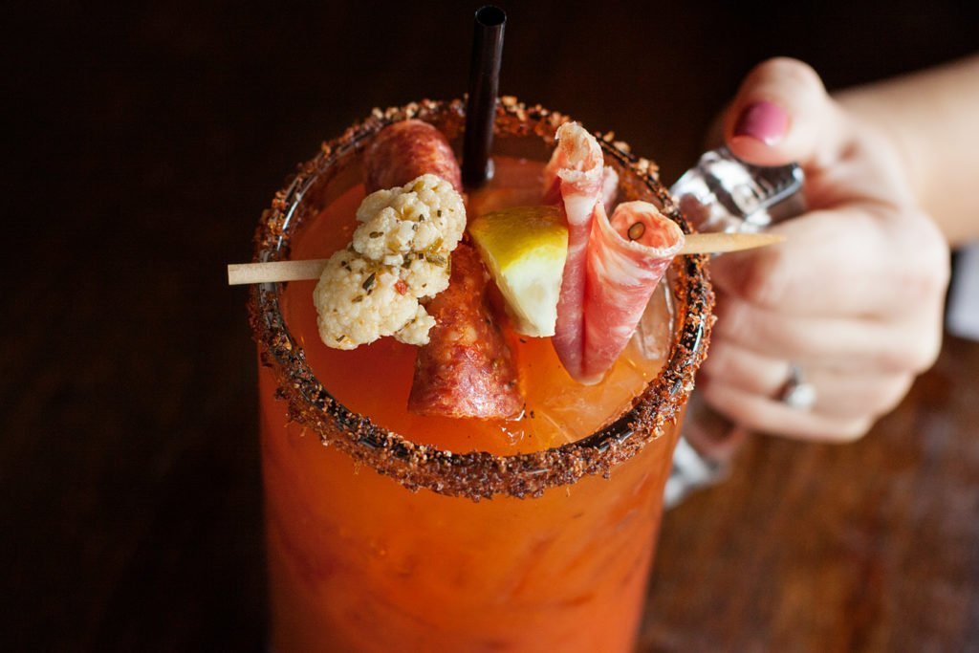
1. Tell me: the wooden skewer @ (318, 264) or the spot at pixel (515, 187), which is nearer the camera?
It looks like the wooden skewer @ (318, 264) is nearer.
2. What's the z-distance of the black drinking straw from the camera?
It's about 35.4 centimeters away.
3. Give the depth of the rolled salami slice @ (579, 212) relative to the camera.
The depth is 33.0 centimeters.
4. Say which is nearer to the lens: the spot at pixel (495, 192) or the fried cauliflower floret @ (392, 267).
The fried cauliflower floret @ (392, 267) is nearer the lens.
